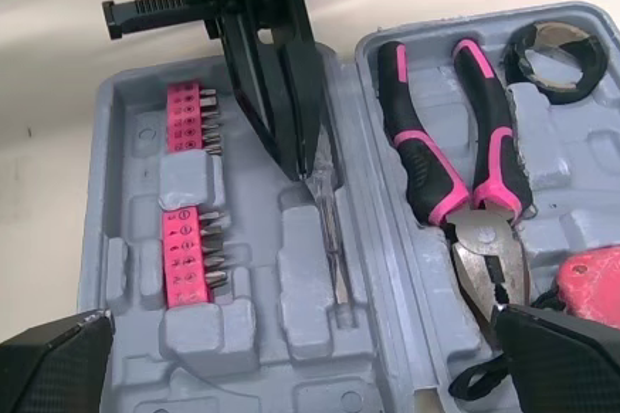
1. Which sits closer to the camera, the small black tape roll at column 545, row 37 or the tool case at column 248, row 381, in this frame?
The tool case
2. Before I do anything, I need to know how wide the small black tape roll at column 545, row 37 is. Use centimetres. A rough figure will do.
4 centimetres
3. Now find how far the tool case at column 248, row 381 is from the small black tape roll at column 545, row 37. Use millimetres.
209 millimetres
